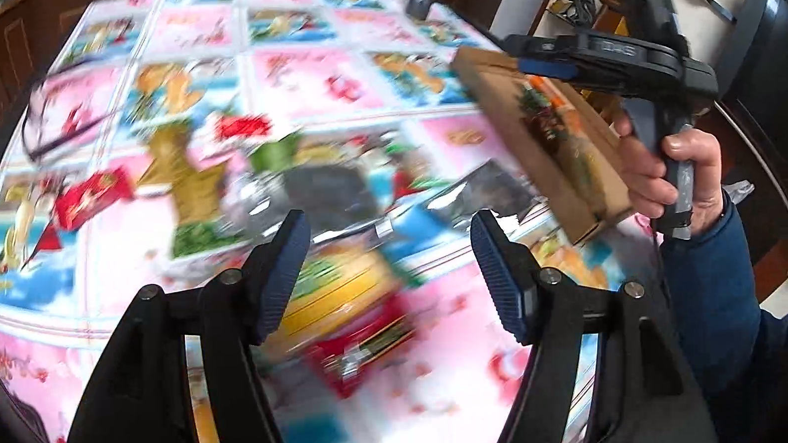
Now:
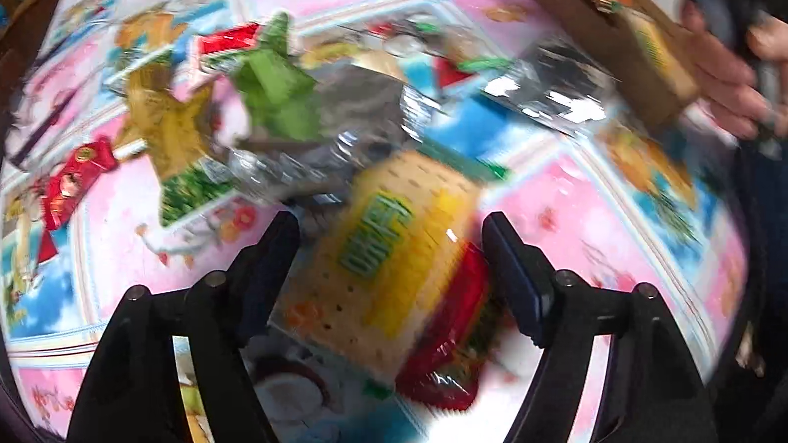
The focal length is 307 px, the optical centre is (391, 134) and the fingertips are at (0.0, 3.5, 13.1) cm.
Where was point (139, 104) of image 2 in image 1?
[164, 158]
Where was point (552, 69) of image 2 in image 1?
[488, 190]
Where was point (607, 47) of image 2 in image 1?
[543, 170]
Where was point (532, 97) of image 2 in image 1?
[466, 212]
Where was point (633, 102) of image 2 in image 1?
[558, 218]
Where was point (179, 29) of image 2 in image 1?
[196, 95]
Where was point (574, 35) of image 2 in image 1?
[518, 158]
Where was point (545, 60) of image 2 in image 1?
[484, 182]
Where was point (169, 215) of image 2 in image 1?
[179, 249]
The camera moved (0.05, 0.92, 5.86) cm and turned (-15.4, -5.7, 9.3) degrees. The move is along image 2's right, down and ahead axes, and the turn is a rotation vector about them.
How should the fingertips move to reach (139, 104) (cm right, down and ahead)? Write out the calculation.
Same point in image 1: (164, 158)
Lens distortion: too large to triangulate
Estimated depth ≈ 12.7 cm
Right of the camera ≈ -14.0 cm
Down from the camera ≈ -1.7 cm
From the fingertips = (right, down, depth) − fingertips = (-14.0, -1.7, 12.7) − (0.0, 3.5, 13.1) = (-14.0, -5.2, -0.4) cm
Between the fingers? no
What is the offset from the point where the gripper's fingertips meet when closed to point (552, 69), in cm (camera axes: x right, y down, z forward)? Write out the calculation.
Same point in image 1: (488, 190)
Lens distortion: too large to triangulate
Estimated depth ≈ 16.9 cm
Right of the camera ≈ 10.1 cm
Down from the camera ≈ -4.0 cm
From the fingertips = (right, down, depth) − fingertips = (10.1, -4.0, 16.9) − (0.0, 3.5, 13.1) = (10.1, -7.5, 3.8) cm
Between the fingers? no
